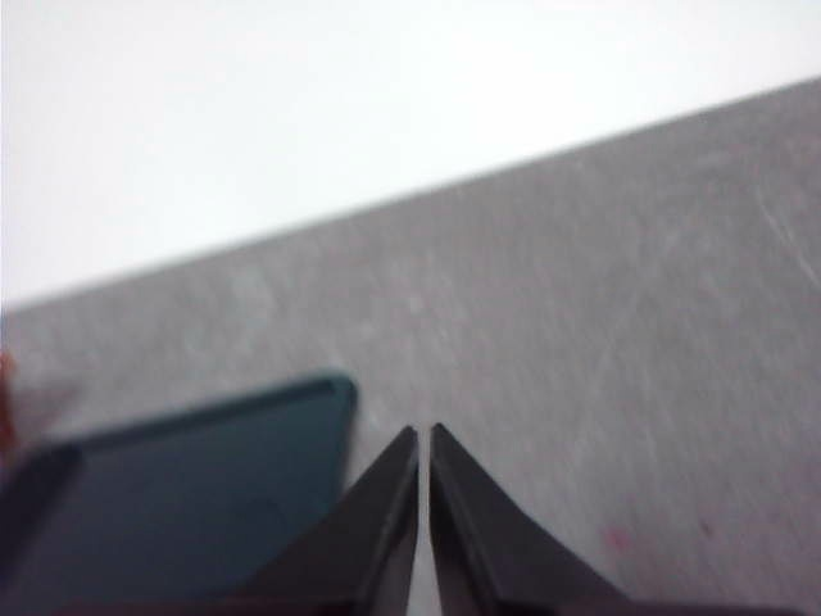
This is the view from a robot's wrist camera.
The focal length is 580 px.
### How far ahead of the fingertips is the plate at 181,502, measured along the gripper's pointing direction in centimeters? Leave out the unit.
17.9

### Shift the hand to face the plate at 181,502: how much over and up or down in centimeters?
14.4 to the left; 16.4 down

